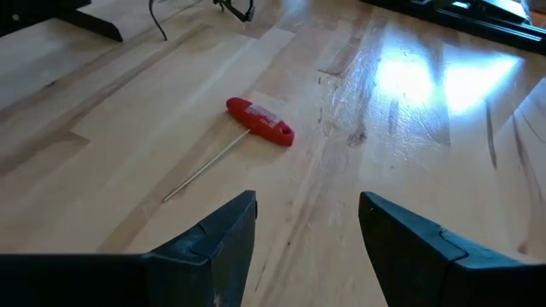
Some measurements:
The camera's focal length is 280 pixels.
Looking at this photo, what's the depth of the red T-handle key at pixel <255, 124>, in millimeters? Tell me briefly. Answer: The red T-handle key at pixel <255, 124> lies at roughly 257 millimeters from the camera.
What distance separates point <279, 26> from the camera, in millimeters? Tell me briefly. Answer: Point <279, 26> appears at a camera distance of 427 millimeters.
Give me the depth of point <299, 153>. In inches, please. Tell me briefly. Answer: From the viewpoint of this photo, point <299, 153> is 10.1 inches away.
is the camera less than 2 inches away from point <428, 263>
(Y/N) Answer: N
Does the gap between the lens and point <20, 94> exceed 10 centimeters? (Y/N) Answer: Y
